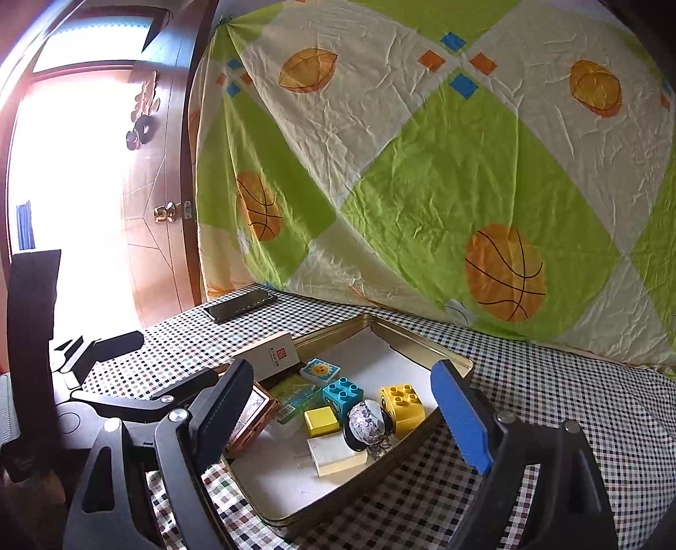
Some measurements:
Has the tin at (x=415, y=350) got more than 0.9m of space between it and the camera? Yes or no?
No.
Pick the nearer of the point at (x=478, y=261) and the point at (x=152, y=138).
The point at (x=478, y=261).
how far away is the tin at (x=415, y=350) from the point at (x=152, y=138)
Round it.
1.04m.
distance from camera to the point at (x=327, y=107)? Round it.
0.39m.
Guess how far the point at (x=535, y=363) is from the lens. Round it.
0.33m.
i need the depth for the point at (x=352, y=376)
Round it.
0.33m.
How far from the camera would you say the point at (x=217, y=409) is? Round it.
0.08m.
